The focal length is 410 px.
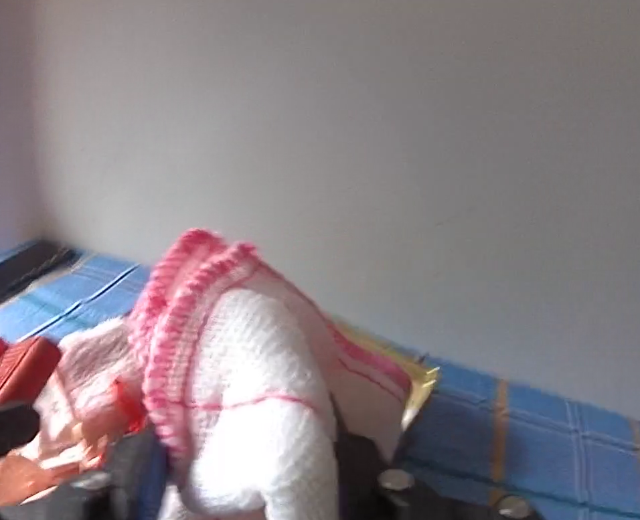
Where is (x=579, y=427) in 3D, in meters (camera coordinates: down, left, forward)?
(0.139, -0.245, 0.297)

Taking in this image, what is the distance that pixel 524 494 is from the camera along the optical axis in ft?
0.76

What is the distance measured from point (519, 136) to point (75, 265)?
50.0 cm

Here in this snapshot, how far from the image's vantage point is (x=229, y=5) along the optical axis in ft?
1.02

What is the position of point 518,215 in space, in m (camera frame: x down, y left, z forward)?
(-0.036, -0.155, 0.291)

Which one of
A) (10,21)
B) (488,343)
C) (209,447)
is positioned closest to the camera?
(209,447)

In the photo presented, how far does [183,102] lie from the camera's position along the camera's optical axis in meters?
0.36

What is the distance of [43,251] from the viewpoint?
46.2cm

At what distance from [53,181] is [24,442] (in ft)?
1.49

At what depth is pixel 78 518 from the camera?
5.6cm

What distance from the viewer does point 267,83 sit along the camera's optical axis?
1.073 feet

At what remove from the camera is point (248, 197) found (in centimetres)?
37.0

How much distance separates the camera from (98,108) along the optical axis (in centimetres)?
39.6

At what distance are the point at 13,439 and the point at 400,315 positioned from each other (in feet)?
1.00

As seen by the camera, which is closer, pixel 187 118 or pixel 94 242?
pixel 187 118

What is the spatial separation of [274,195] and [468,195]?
166 millimetres

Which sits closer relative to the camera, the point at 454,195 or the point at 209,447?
the point at 209,447

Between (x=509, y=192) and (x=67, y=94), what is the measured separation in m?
0.48

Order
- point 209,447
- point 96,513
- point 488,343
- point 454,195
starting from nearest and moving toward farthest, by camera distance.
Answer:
point 96,513 < point 209,447 < point 454,195 < point 488,343

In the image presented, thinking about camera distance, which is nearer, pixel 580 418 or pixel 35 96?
pixel 580 418

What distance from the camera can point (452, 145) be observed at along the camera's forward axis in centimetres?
29.4

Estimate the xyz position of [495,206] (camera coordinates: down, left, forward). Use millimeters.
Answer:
(-43, -137, 296)

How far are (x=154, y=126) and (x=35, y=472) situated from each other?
337 mm
